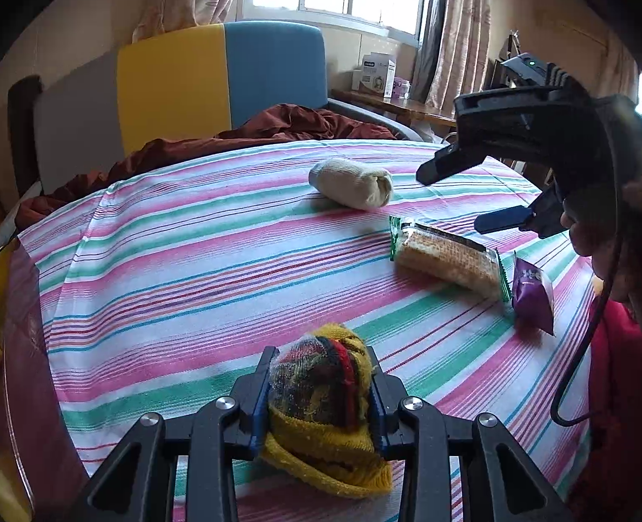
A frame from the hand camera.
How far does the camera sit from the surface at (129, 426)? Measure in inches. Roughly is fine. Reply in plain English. The surface at (129, 426) has a depth from the camera of 3 inches.
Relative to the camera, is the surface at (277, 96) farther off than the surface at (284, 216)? yes
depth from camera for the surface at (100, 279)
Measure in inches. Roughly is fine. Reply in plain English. The surface at (100, 279) is at a depth of 6 inches.
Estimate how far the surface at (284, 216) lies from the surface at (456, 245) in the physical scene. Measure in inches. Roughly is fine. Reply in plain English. The actual distance between the surface at (456, 245) and the surface at (284, 216) is close to 6 inches.
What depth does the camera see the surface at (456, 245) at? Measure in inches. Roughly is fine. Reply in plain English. Relative to the camera, the surface at (456, 245) sits at a depth of 7 inches.
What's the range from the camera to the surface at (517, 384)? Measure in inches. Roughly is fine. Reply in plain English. The z-distance from the camera to the surface at (517, 384) is 5 inches.
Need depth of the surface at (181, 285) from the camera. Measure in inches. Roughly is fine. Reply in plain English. Seen from the camera, the surface at (181, 285) lies at a depth of 6 inches.
